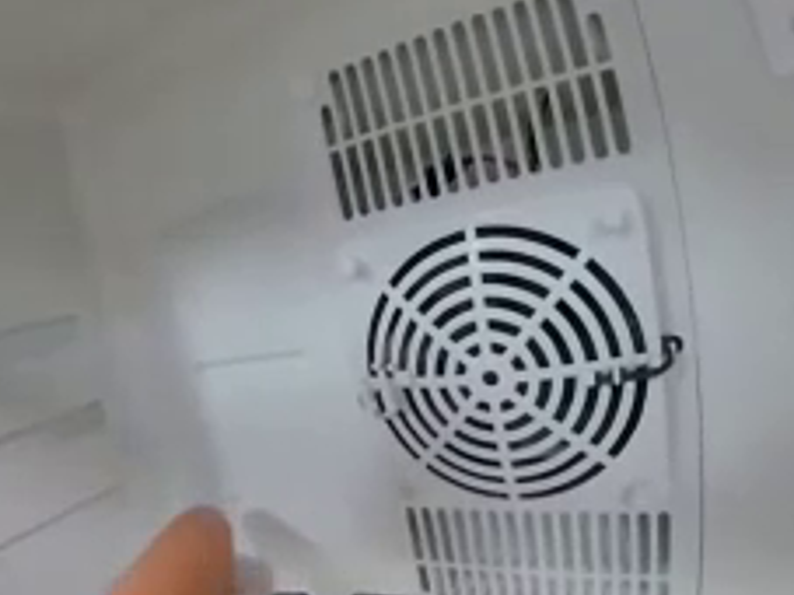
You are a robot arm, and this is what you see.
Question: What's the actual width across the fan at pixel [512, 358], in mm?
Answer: 81 mm

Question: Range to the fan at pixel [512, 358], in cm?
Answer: 13.8 cm

